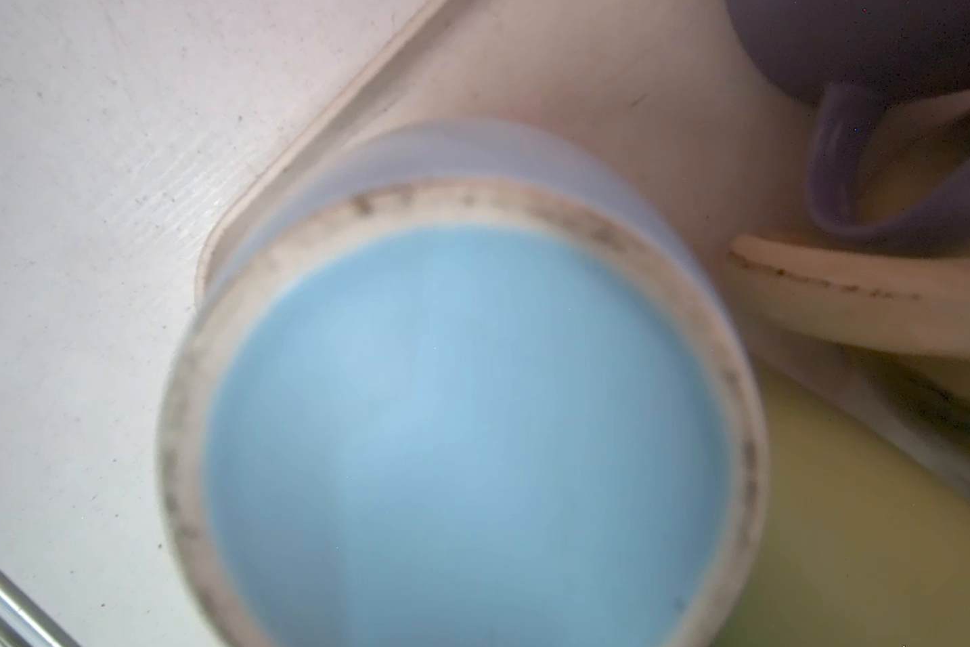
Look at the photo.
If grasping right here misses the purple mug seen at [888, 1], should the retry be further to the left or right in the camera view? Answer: right
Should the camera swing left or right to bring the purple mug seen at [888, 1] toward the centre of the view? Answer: right
